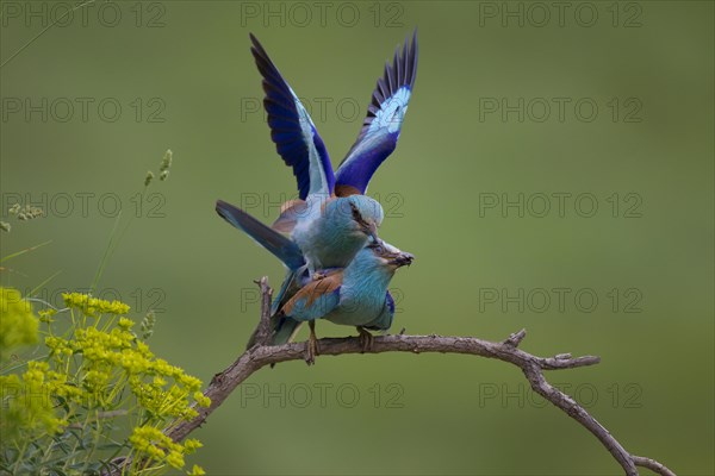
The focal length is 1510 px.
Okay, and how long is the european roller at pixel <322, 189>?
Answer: It comes to about 29.0cm.
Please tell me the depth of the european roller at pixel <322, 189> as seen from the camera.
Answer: It's 170.7cm away.
